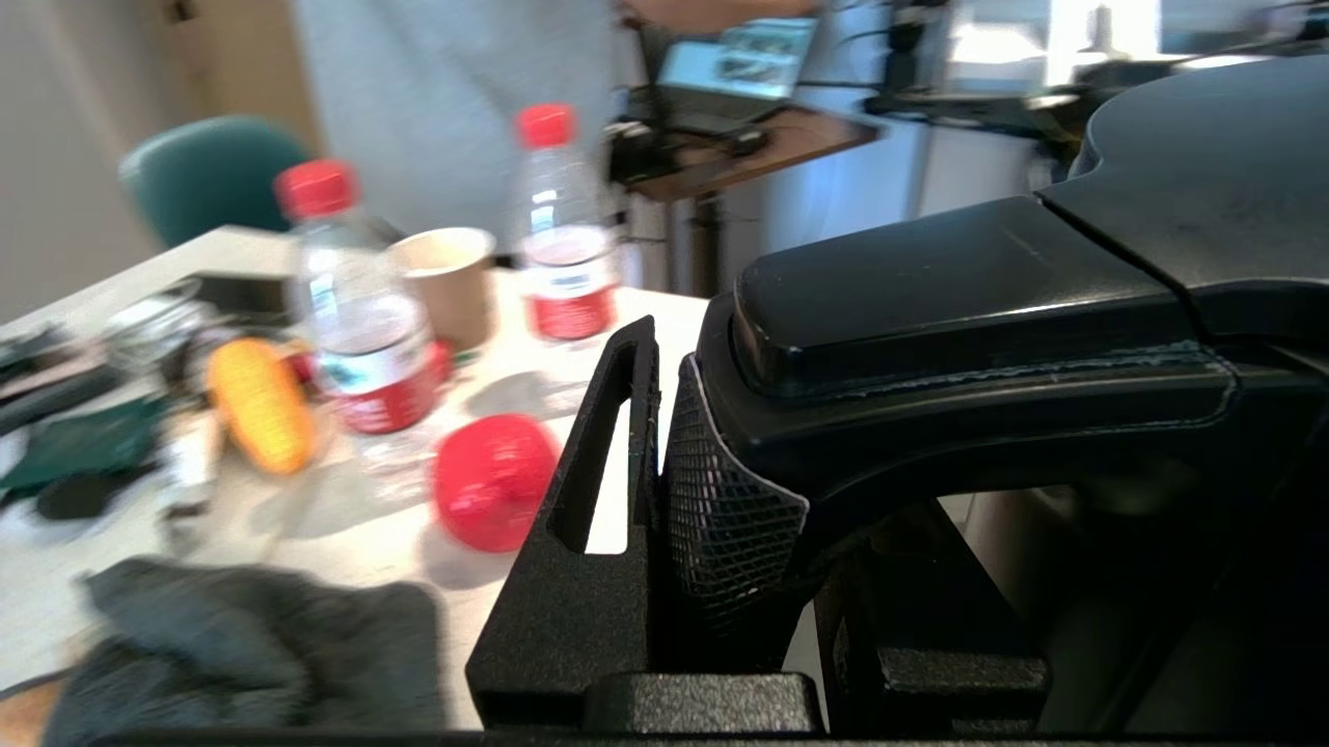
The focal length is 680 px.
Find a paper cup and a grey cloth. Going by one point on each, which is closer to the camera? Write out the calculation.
Paper cup: at (446, 281), depth ≈ 51.1 cm
Grey cloth: at (260, 643), depth ≈ 31.3 cm
Comparison: 31.3 < 51.1
Closer: grey cloth
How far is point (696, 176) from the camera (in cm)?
111.0
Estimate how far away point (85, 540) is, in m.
0.42
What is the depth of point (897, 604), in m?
0.08
